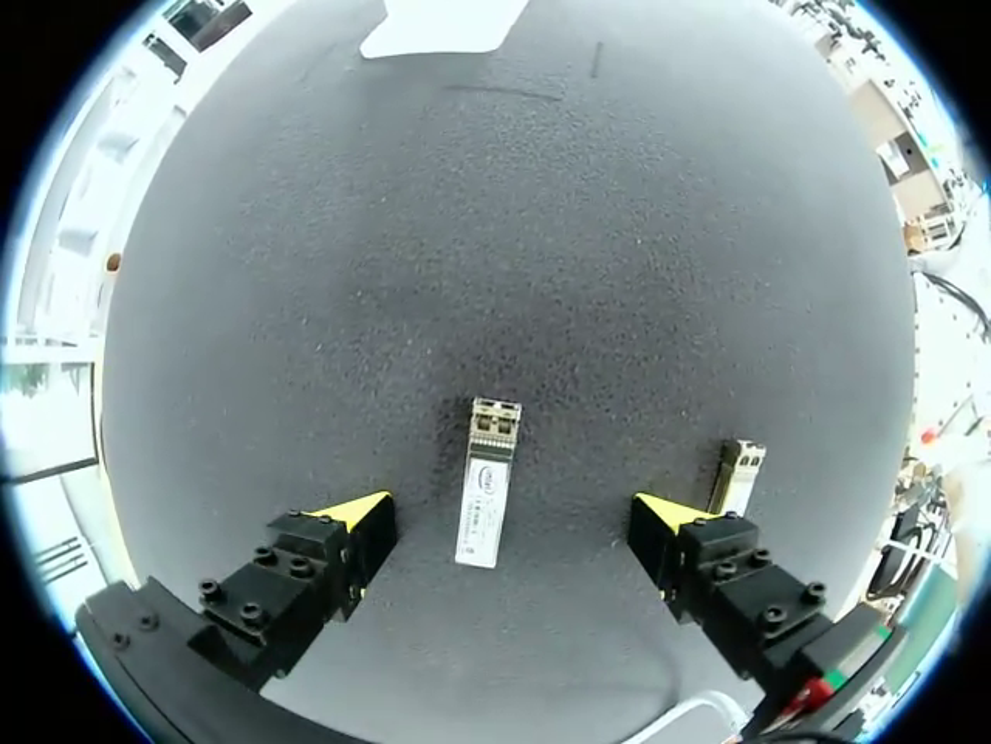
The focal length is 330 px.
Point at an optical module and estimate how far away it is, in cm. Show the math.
Pixel: (486, 504)
Edge pixels: (463, 479), (507, 486)
Size in the image = √((507 − 463)² + (486 − 479)²) = 45 px
Physical size ≈ 1.4 cm
Distance = focal length × physical size ÷ size in the image = 330 × 1.4 ÷ 45 = 10.3 cm
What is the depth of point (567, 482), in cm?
10.5
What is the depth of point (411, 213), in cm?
10.2
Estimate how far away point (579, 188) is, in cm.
10.3
